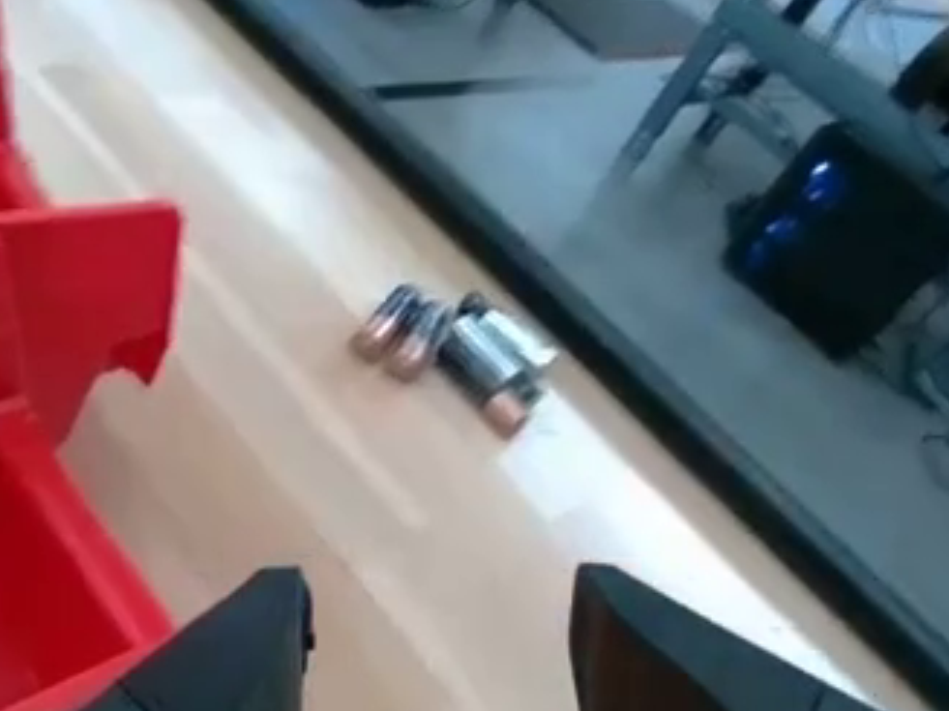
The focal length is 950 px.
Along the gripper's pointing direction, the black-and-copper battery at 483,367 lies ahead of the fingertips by 29 centimeters.
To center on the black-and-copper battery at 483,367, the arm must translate right.
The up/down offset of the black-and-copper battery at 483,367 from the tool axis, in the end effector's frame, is 6 centimeters down.
